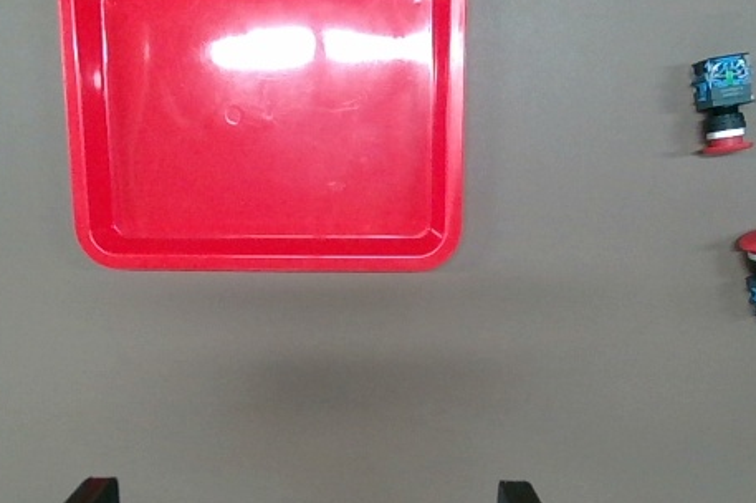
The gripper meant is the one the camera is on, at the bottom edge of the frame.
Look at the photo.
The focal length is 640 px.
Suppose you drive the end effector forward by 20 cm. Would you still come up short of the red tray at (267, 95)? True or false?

True.

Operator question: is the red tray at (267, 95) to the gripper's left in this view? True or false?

True.

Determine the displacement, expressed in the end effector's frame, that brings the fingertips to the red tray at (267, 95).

Left 6.3 cm, up 16.3 cm, forward 40.6 cm.

